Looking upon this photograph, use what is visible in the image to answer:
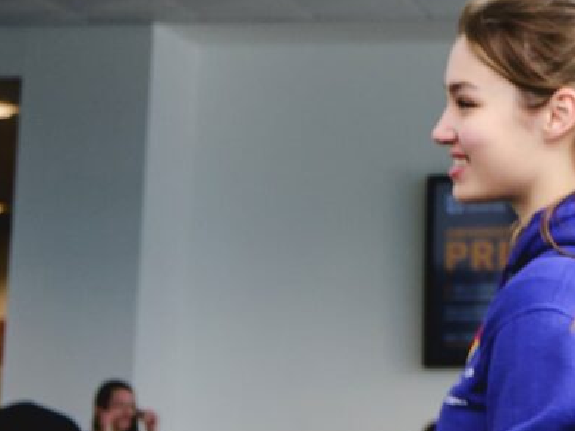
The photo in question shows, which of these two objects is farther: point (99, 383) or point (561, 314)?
point (99, 383)

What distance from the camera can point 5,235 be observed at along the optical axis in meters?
13.8

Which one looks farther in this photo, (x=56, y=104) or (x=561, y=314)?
(x=56, y=104)

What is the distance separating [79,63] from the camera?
7.93 meters

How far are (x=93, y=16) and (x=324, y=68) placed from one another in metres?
1.25

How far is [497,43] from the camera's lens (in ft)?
5.53

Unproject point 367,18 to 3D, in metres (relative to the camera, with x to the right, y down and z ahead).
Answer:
(0.37, -0.92, 7.69)

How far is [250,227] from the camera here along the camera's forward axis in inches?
327

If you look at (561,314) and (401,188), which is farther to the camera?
(401,188)

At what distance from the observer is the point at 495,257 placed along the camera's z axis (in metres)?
7.90

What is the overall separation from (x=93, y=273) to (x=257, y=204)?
1.01 m

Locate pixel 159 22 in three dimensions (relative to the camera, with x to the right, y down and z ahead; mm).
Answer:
(-622, -937, 7854)

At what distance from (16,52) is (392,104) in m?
1.89

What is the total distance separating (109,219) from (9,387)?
956 millimetres

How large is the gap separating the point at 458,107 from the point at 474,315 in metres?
6.23

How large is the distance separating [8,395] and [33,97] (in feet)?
4.86

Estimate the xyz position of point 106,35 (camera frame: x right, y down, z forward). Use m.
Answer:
(-0.89, -0.88, 7.91)

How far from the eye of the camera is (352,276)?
8.12 meters

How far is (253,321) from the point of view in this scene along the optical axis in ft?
26.9

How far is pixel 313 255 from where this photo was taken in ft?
26.8

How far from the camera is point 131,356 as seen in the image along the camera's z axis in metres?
7.62
